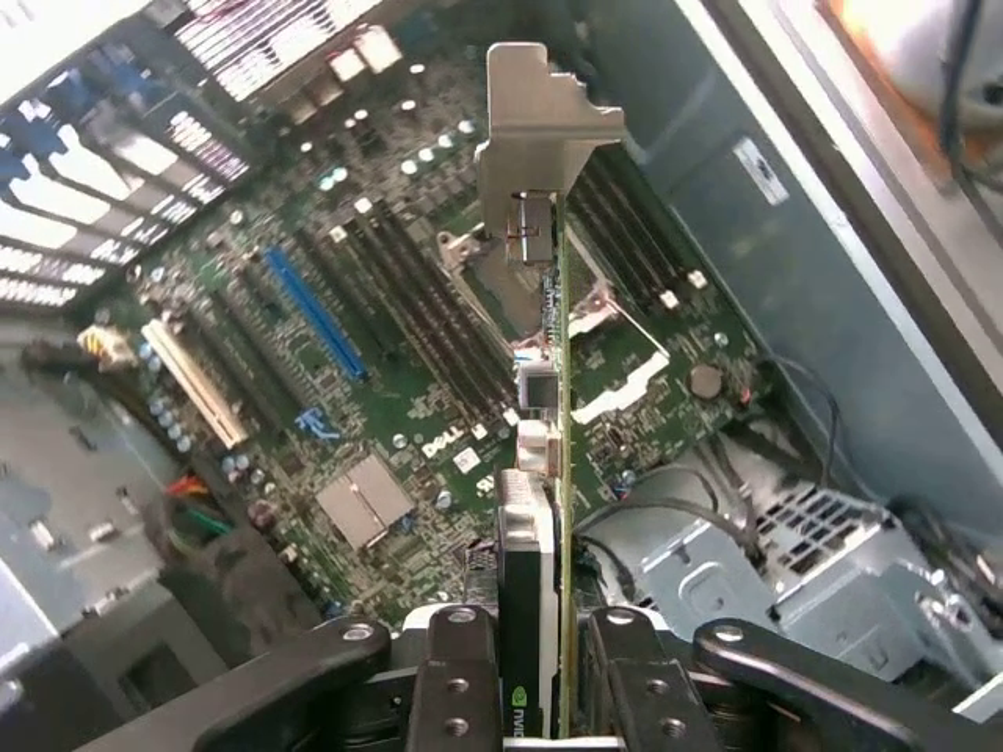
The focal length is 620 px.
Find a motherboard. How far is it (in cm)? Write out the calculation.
Pixel: (333, 336)
Endpoints: (206, 480), (640, 174)
Span in the image = √((640 - 206)² + (480 - 174)²) = 531 px
True span ≈ 31.4 cm
Depth = focal length × true span / span in the image = 620 × 31.4 / 531 = 36.7 cm
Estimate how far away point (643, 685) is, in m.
0.083
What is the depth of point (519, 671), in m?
0.121
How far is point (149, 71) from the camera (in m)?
0.252
